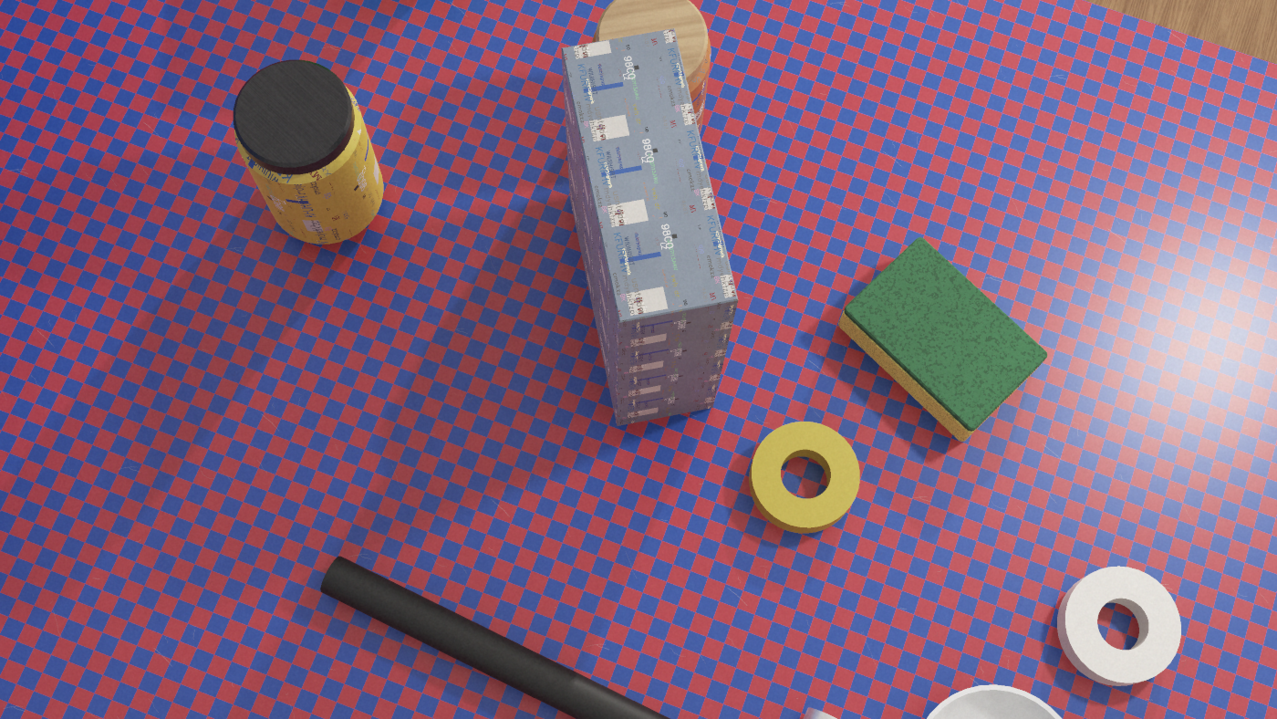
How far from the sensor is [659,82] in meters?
0.872

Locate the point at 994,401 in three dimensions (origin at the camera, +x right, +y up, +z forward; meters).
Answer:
(0.226, -0.027, 1.010)

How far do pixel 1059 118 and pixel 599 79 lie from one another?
39.1cm

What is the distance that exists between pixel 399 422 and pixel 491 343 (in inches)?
3.11

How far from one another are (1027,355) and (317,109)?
0.470 metres

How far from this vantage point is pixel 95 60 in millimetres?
1106

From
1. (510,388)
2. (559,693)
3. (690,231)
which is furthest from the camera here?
(510,388)

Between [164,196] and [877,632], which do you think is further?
[164,196]

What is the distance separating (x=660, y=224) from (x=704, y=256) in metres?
0.029

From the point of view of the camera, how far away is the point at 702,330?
875 mm

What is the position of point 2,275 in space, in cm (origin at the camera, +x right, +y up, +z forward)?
(-42.2, 5.6, 105.9)

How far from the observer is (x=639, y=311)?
0.833 metres

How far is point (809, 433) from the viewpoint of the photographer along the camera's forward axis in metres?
1.017

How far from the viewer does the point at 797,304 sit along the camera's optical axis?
106.3 centimetres

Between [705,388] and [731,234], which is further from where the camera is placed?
[731,234]

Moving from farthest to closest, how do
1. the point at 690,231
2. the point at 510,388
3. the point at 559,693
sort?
the point at 510,388, the point at 559,693, the point at 690,231

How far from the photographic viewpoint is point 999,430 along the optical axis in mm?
1040

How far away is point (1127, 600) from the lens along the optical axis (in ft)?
3.260

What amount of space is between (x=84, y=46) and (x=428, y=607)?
46.9 centimetres

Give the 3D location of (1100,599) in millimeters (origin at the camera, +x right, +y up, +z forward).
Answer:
(286, -148, 989)

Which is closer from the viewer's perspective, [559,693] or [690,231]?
[690,231]

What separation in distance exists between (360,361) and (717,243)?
30.7cm

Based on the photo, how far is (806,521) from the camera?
1.000m
